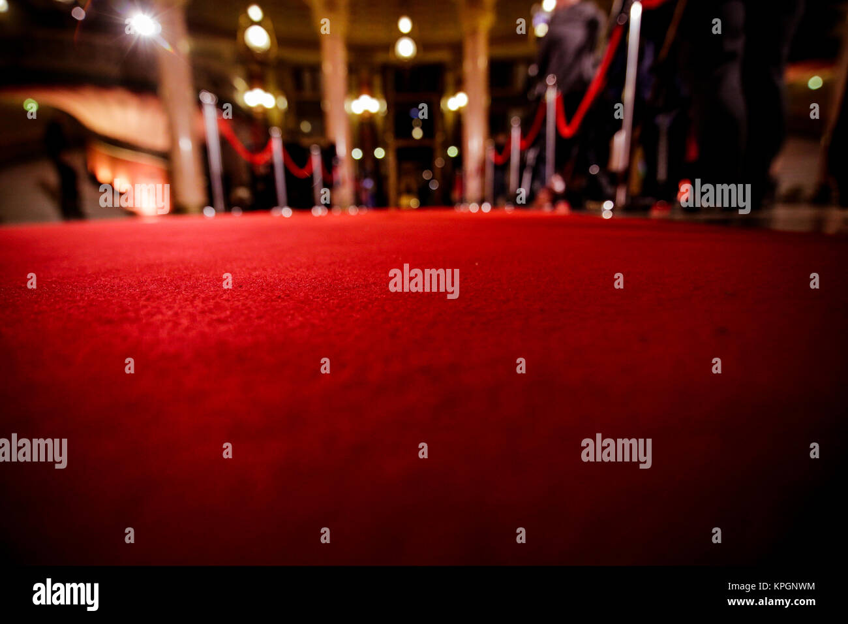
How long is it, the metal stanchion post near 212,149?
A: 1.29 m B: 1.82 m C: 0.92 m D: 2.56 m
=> C
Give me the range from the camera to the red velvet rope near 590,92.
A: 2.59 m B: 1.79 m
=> A
